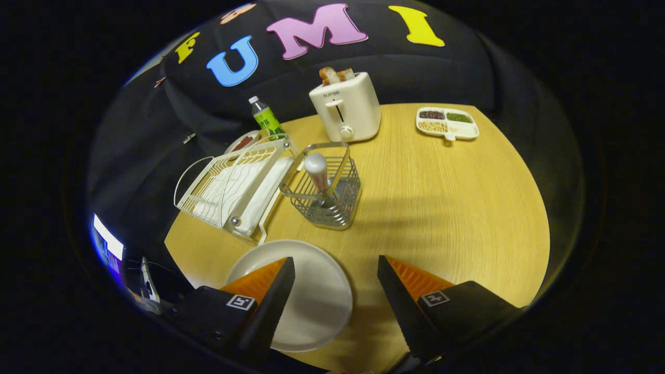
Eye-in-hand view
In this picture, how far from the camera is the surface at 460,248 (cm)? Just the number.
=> 16
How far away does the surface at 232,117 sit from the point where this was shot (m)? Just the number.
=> 0.75
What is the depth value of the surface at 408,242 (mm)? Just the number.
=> 200
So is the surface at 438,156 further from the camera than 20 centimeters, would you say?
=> Yes
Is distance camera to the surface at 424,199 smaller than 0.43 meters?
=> Yes
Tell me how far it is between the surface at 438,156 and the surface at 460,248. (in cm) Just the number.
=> 20
